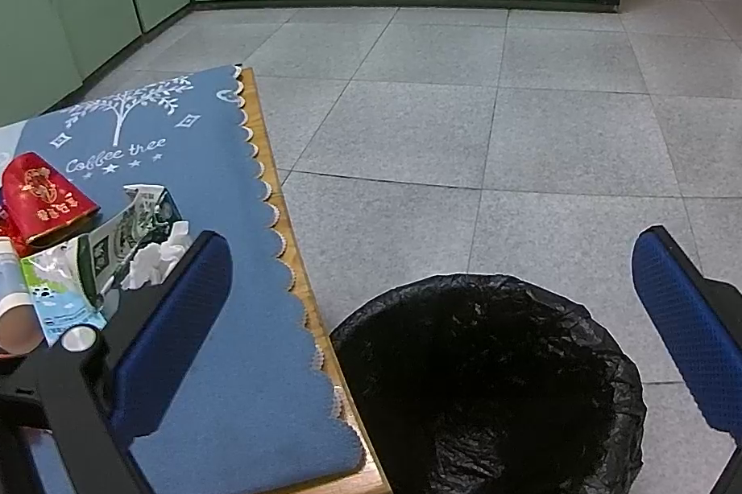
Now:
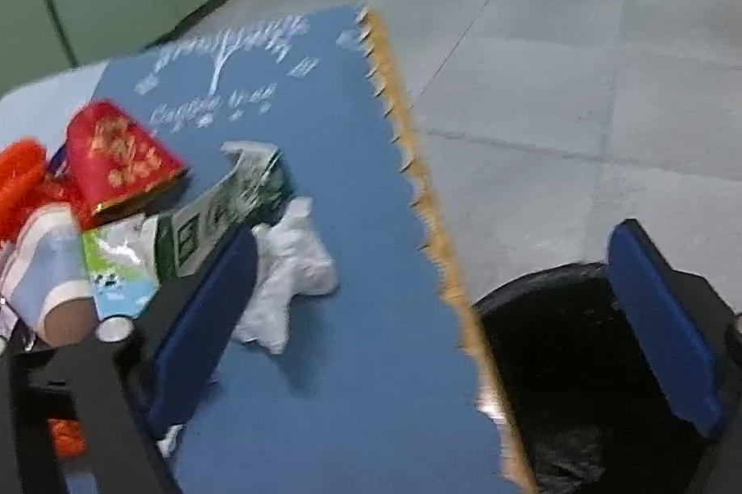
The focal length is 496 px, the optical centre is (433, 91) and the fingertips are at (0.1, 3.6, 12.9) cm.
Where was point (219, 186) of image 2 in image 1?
[121, 215]
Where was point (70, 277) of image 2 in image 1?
[13, 291]
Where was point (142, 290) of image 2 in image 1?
[69, 298]
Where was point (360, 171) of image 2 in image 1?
[230, 202]
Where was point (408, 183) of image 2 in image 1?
[270, 209]
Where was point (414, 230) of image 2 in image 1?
[272, 245]
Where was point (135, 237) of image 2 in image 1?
[62, 257]
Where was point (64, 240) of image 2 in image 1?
[6, 264]
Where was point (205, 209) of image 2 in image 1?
[112, 233]
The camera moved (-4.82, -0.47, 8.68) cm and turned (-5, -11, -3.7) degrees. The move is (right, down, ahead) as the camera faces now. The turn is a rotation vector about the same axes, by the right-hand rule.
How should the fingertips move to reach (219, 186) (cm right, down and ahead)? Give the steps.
Same point in image 1: (121, 215)
Lens distortion: too large to triangulate
Depth by eye ~ 26.7 cm
Right of the camera ~ -12.5 cm
Down from the camera ~ 5.6 cm
From the fingertips = (right, down, depth) - fingertips = (-12.5, 5.6, 26.7) - (0.1, 3.6, 12.9) = (-12.6, 2.0, 13.8) cm
Would the fingertips close on that exact spot? no
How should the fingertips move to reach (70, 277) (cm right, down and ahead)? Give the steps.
Same point in image 1: (13, 291)
Lens distortion: too large to triangulate
Depth by eye ~ 20.9 cm
Right of the camera ~ -20.5 cm
Down from the camera ~ 10.5 cm
From the fingertips = (right, down, depth) - fingertips = (-20.5, 10.5, 20.9) - (0.1, 3.6, 12.9) = (-20.6, 6.9, 8.0) cm
Would the fingertips close on that exact spot? no
